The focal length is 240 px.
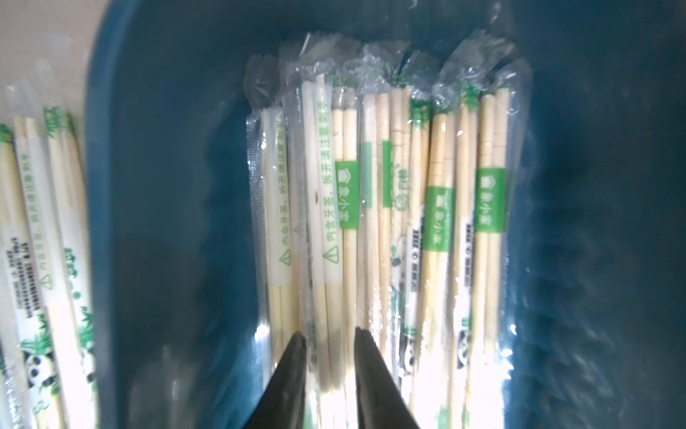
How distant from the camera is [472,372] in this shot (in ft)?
0.345

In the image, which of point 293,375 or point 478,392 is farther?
point 478,392

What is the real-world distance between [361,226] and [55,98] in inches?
5.85

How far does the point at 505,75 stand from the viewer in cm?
9.5

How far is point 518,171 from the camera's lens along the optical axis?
109mm

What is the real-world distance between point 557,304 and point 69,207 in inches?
8.87

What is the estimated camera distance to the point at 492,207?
0.100 m

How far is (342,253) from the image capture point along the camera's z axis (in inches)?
3.93

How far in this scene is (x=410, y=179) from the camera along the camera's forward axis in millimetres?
102

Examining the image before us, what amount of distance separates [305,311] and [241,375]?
39 millimetres

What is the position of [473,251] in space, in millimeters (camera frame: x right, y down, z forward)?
(60, 17, 103)

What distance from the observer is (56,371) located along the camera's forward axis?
0.114m

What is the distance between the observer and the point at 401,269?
105 millimetres

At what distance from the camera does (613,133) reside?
0.270 ft

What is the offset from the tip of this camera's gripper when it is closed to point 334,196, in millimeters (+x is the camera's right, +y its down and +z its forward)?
(0, -55, 2)

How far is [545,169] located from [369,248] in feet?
0.277

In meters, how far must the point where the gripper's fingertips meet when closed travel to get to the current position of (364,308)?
0.019

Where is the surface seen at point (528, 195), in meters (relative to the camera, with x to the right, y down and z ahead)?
(0.090, -0.006, 0.111)

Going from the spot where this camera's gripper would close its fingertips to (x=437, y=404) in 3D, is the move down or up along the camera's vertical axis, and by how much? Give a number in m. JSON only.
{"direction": "down", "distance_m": 0.031}

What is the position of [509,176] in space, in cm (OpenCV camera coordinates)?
(7.5, -1.3, 10.2)

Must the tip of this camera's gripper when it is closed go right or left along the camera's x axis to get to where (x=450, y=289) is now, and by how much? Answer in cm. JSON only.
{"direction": "right", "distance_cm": 5.1}

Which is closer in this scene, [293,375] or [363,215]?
[293,375]

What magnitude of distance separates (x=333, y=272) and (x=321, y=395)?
49 mm

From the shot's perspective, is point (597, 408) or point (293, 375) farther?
point (597, 408)
